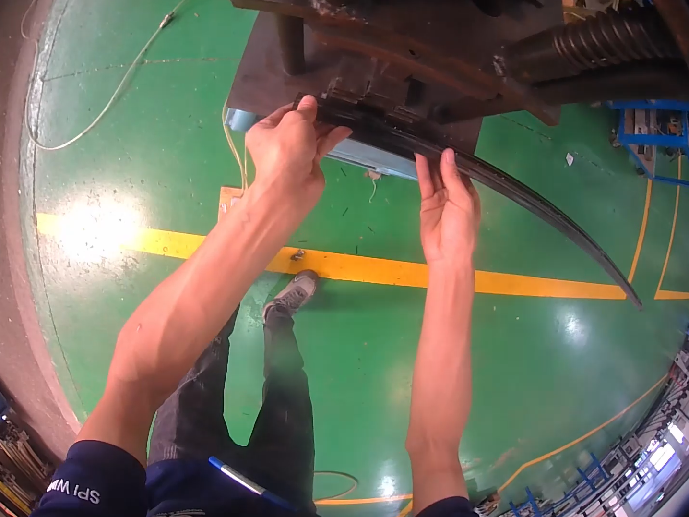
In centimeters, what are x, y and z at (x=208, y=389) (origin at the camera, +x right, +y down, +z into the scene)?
(-25.7, 26.2, 49.2)

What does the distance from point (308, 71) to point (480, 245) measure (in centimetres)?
107.5

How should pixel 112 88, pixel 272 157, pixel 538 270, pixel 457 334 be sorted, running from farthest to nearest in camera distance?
1. pixel 538 270
2. pixel 112 88
3. pixel 457 334
4. pixel 272 157

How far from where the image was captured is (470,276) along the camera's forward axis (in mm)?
309

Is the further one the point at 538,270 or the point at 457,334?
the point at 538,270

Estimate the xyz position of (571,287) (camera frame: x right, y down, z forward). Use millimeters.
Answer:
(1277, 179, 1278)

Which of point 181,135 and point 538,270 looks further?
point 538,270

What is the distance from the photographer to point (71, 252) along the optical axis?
88.9cm

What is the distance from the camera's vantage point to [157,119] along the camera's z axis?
829mm

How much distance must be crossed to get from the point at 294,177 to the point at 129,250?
43.91 inches

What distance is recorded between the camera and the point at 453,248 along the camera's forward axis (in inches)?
11.99

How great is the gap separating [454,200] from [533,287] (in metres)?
1.254

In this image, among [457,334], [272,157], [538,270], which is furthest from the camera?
[538,270]

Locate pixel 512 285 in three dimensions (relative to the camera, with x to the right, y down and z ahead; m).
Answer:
(0.778, 0.133, 1.200)

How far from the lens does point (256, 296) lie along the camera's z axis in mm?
1106

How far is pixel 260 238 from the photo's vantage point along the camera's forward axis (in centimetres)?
22.0

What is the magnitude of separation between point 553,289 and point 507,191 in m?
1.279

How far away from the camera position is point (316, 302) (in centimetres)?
115.8

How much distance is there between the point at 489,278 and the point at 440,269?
102.2 cm

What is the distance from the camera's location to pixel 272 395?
0.632 m

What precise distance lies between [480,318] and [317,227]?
2.932 feet

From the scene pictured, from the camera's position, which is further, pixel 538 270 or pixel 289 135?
pixel 538 270

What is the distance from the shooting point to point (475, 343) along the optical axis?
137.6 centimetres
